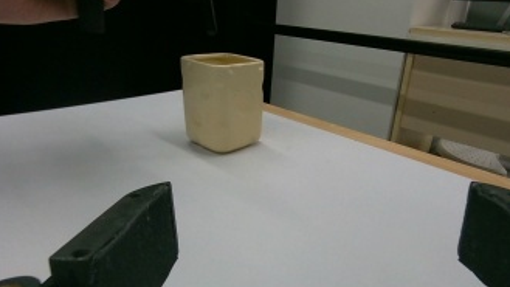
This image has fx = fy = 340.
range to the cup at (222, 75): 376 mm
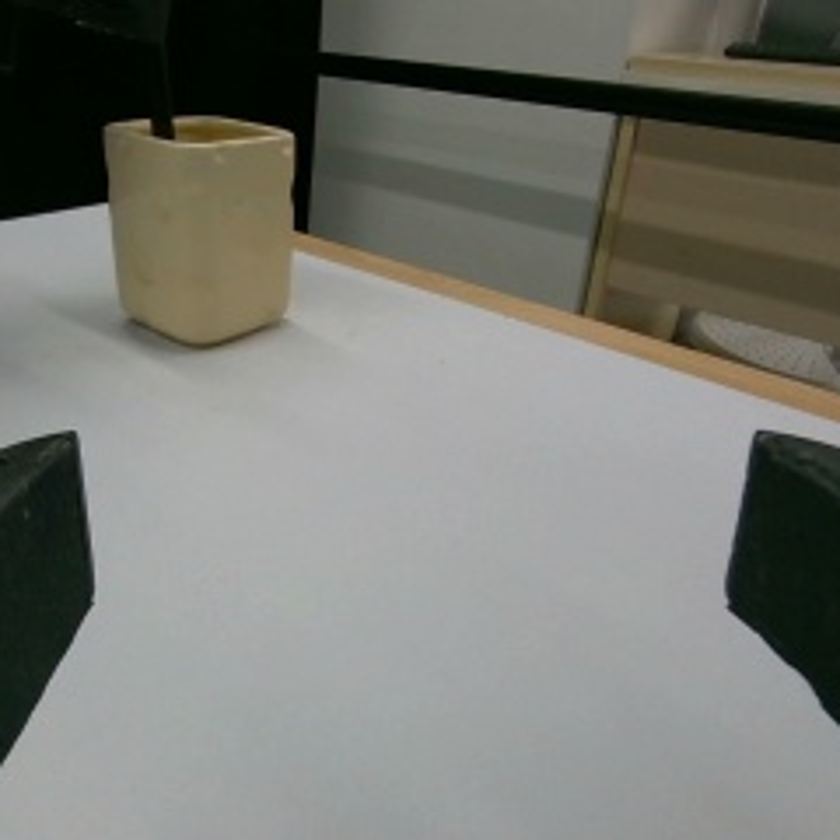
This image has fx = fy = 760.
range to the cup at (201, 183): 375 mm
